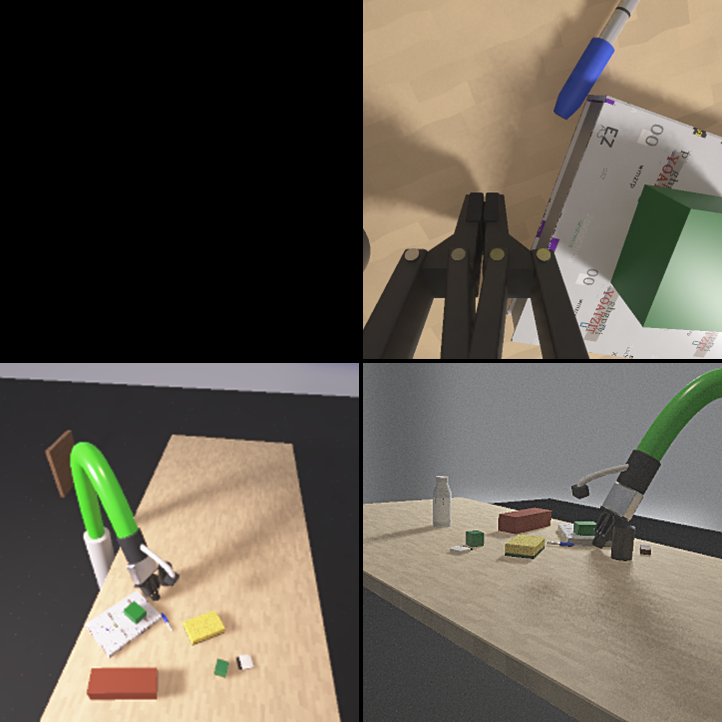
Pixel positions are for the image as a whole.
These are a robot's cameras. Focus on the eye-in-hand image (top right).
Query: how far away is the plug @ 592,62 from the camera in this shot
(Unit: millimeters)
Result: 108 mm
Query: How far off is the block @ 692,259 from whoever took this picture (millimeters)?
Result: 104 mm
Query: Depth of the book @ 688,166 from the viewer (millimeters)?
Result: 123 mm
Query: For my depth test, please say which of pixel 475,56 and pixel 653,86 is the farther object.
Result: pixel 653,86
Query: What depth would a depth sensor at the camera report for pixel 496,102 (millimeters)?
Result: 113 mm
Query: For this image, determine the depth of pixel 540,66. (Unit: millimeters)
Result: 113 mm
